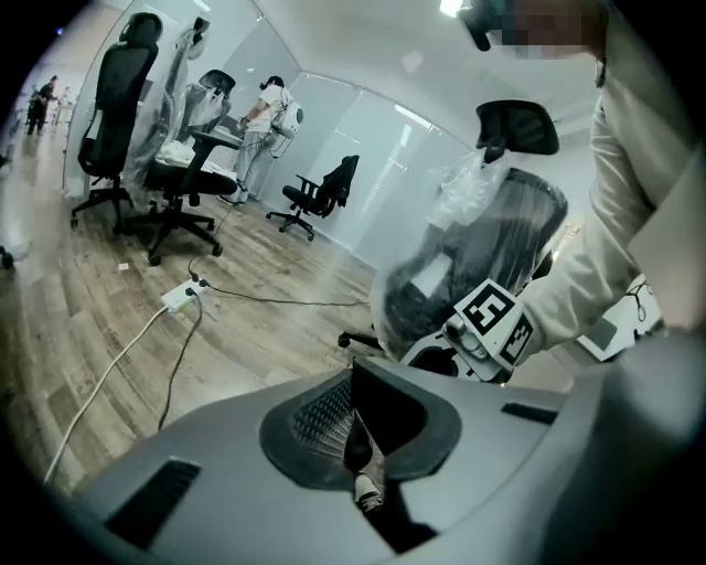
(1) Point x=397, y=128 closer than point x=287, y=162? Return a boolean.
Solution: true
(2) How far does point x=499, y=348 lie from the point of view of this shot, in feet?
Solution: 0.4 ft
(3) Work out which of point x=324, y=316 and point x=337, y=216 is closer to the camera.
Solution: point x=324, y=316
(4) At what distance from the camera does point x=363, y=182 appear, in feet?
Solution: 7.1 ft
